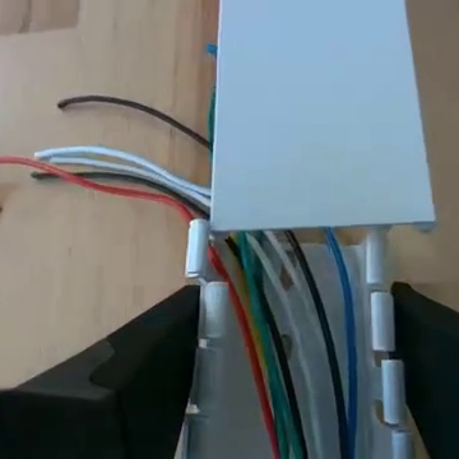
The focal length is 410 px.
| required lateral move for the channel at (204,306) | left |
